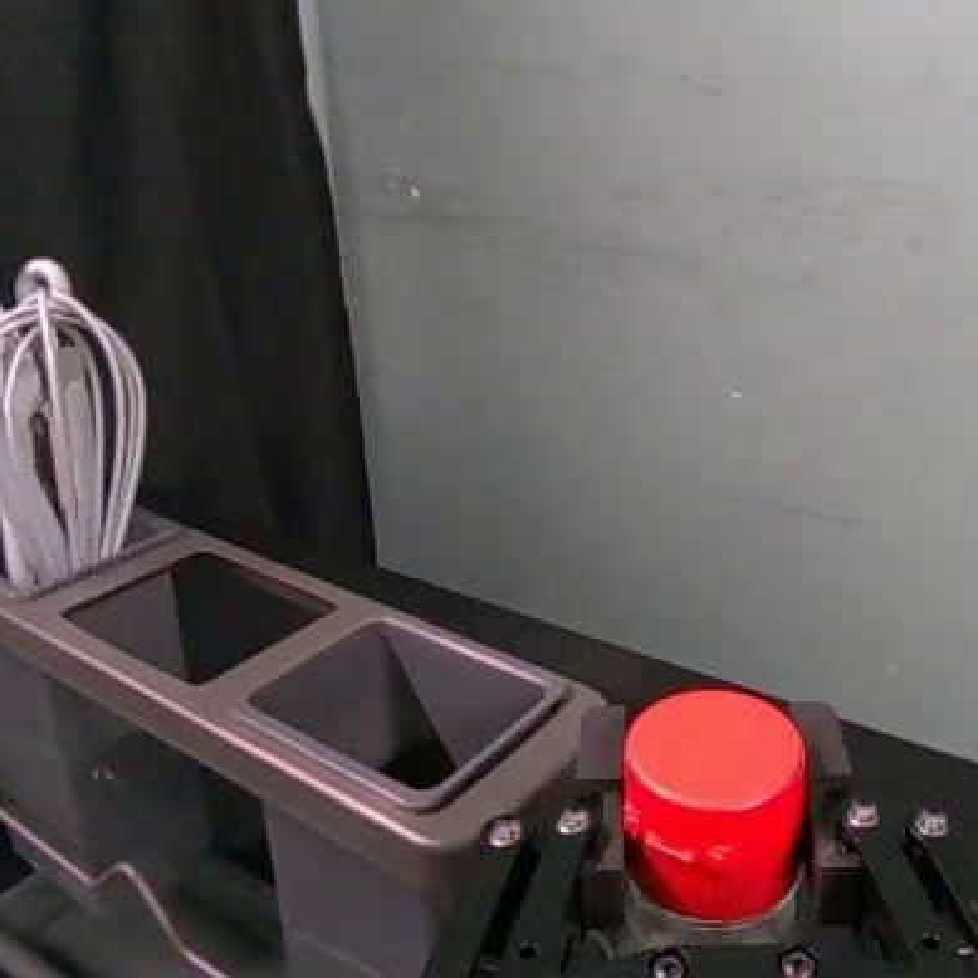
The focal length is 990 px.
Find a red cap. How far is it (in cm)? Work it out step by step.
Pixel: (715, 805)
Edge pixels: (716, 690), (716, 923)
Apparent size = 923 - 690 = 233 px
Actual size ≈ 3.1 cm
Distance = focal length · actual size / apparent size = 990 · 3.1 / 233 = 13.2 cm
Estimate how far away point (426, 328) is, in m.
0.933
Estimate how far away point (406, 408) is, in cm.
97.8
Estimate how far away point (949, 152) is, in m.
0.661
